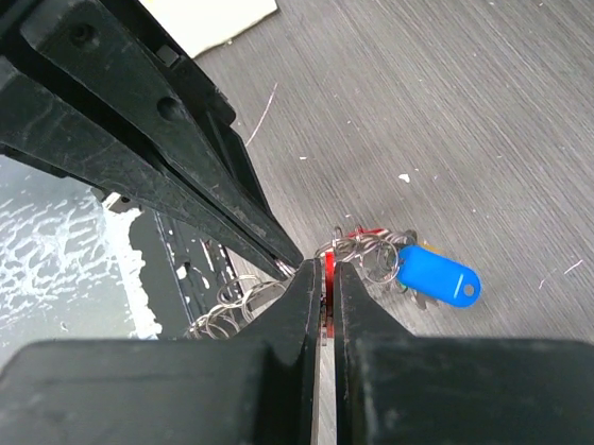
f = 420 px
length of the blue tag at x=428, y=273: 47 millimeters
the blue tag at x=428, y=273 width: 22 millimeters
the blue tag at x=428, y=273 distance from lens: 217 millimeters
